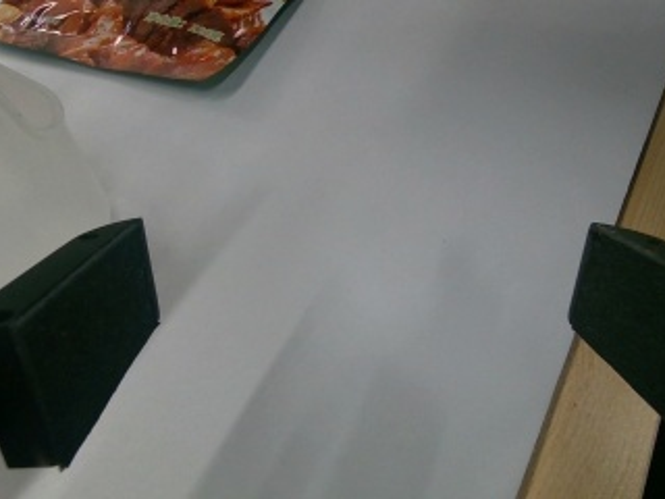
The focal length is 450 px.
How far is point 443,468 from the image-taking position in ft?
0.399

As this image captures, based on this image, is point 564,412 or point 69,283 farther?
point 564,412

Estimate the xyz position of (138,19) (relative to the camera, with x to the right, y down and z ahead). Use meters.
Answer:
(-0.100, -0.118, 0.230)

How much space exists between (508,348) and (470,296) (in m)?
0.020

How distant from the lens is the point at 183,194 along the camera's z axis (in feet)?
0.590

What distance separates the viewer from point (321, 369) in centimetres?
13.9

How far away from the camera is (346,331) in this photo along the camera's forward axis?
0.145m

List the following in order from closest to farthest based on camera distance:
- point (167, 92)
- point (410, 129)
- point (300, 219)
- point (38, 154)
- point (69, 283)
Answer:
point (69, 283) → point (38, 154) → point (300, 219) → point (410, 129) → point (167, 92)

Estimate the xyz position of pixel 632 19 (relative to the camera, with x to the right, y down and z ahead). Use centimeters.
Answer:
(15.0, -11.5, 22.3)

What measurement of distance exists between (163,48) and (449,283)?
0.178 meters

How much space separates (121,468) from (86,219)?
80 mm

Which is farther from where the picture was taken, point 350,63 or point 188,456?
point 350,63

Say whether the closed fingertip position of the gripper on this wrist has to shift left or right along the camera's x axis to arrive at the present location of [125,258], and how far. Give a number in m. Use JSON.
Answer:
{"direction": "left", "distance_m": 0.047}

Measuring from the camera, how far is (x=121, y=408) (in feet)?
0.445

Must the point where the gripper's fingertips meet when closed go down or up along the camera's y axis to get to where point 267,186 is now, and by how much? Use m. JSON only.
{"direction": "up", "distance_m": 0.027}

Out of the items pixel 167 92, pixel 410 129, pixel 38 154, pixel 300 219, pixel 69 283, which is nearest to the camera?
pixel 69 283

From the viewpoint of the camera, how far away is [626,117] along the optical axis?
0.189 metres

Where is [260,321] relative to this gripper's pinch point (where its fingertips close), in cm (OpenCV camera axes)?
(-3.3, 2.2, 3.7)

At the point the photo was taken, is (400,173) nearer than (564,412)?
No

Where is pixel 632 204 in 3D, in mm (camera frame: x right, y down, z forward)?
(116, -17, 173)

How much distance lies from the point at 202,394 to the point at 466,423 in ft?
0.256

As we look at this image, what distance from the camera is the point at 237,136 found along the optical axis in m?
0.195

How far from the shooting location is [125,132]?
20.1 centimetres

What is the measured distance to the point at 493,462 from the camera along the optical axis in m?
0.122

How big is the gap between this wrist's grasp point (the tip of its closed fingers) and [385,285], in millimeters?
43

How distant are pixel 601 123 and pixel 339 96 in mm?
112
